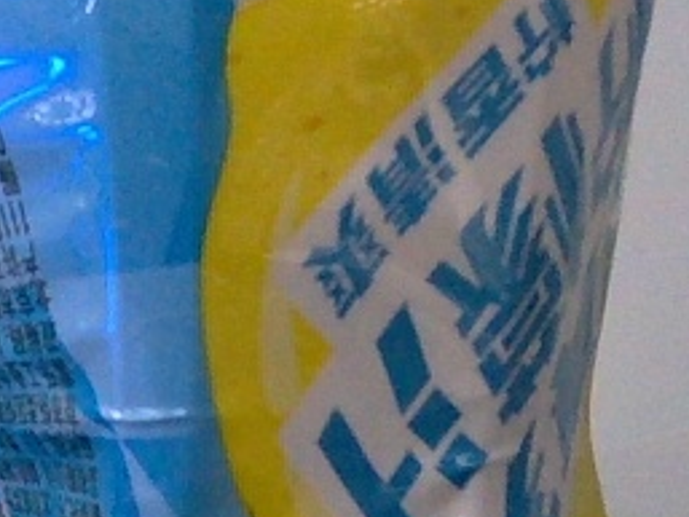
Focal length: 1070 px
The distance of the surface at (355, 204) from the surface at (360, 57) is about 0.008 m.
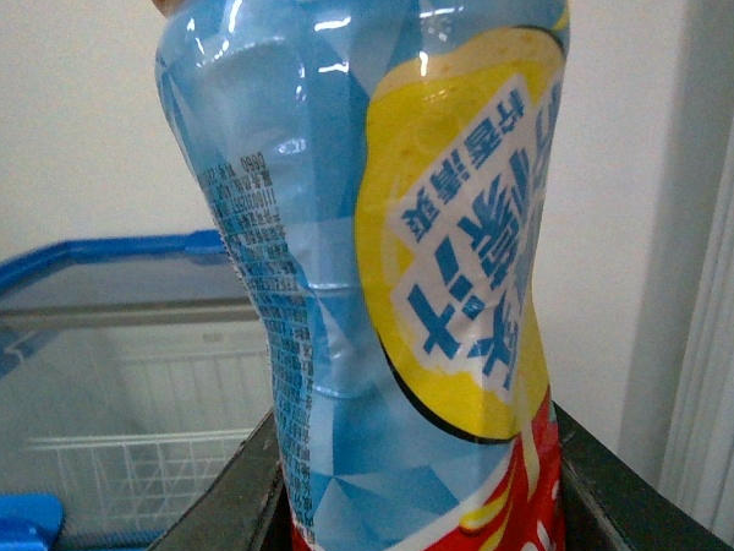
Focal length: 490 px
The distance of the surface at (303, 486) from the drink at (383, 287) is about 0.029 m.
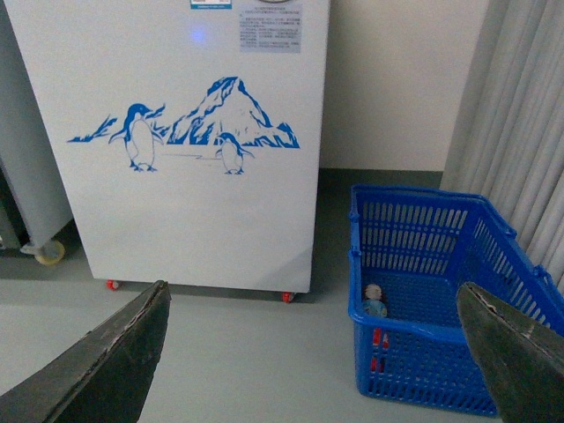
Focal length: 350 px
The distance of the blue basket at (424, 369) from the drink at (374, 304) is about 0.215 m.
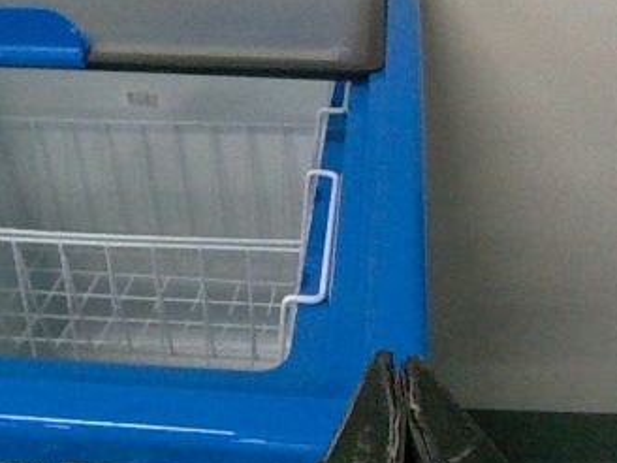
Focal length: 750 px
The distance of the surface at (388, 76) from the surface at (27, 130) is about 0.506 m.
